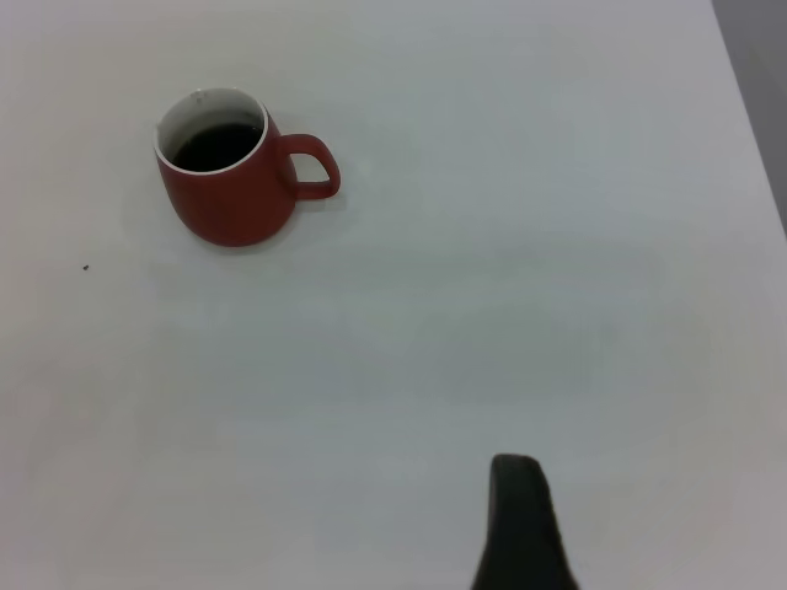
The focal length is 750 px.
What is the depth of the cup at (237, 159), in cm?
54.5
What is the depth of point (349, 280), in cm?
55.6
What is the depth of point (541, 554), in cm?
9.6
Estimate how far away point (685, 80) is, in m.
0.64
